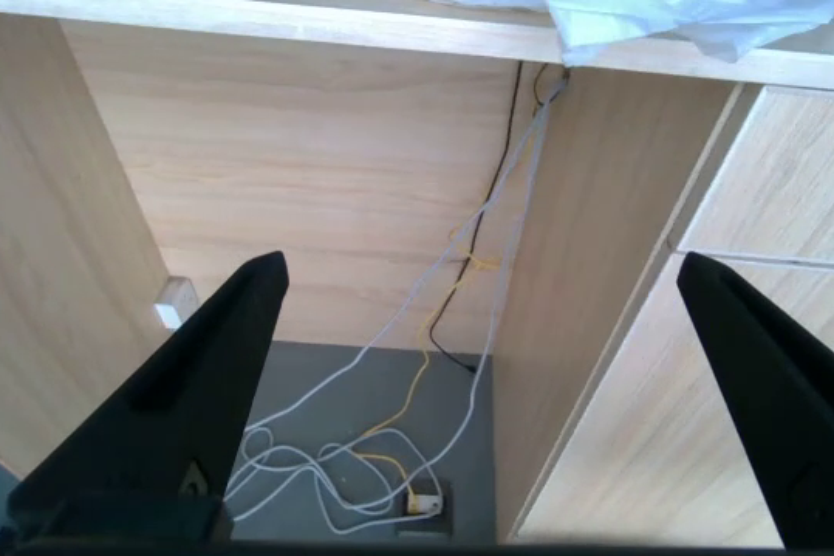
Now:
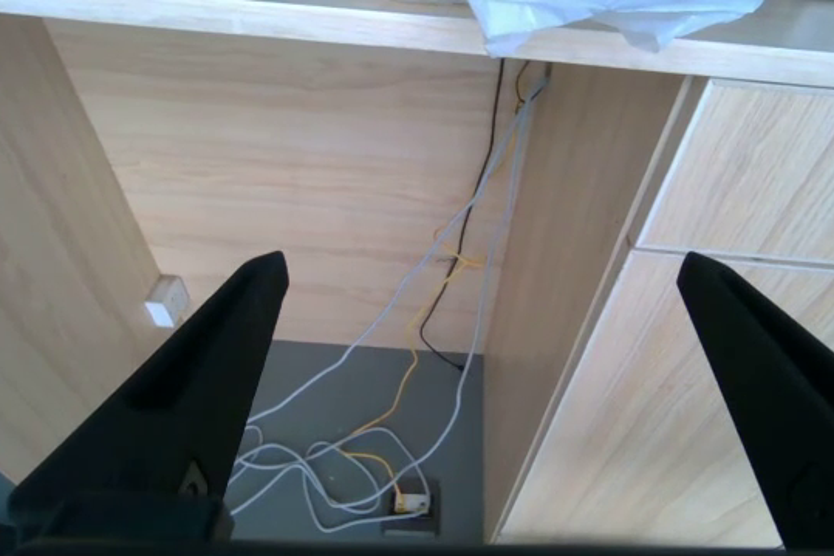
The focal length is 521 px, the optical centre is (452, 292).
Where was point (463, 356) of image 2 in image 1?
[475, 358]
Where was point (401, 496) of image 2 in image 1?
[414, 497]
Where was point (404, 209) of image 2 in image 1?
[417, 211]
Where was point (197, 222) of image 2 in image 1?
[208, 223]
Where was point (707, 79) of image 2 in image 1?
[762, 86]
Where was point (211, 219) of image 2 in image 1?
[222, 220]
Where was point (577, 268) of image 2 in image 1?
[606, 270]
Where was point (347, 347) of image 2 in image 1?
[360, 349]
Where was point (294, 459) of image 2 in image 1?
[306, 460]
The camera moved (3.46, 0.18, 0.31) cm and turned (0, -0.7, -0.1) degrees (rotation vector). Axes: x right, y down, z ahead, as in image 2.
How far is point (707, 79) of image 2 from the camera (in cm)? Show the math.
Match in image 1: (762, 86)
Lens distortion: small
Corrected for the turn = (762, 86) rotated by (0, 0.7, 0.1) degrees = (771, 85)
Parallax in x = 771 - 707 = 64 px
Pixels from centre = 771 - 452 = 319 px
Depth = (focal length · move right - pixels from centre · move ahead) / parallax = (521 · 3.46 - 319 · 0.31) / 64 = (1802.66 - 98.89) / 64 = 1703.77 / 64 = 26.6 cm
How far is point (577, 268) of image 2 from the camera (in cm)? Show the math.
Match in image 1: (606, 270)
Lens distortion: small
Corrected for the turn = (606, 270) rotated by (0, 0.7, 0.1) degrees = (613, 270)
Parallax in x = 613 - 577 = 36 px
Pixels from centre = 613 - 452 = 161 px
Depth = (focal length · move right - pixels from centre · move ahead) / parallax = (521 · 3.46 - 161 · 0.31) / 36 = (1802.66 - 49.91) / 36 = 1752.75 / 36 = 48.7 cm
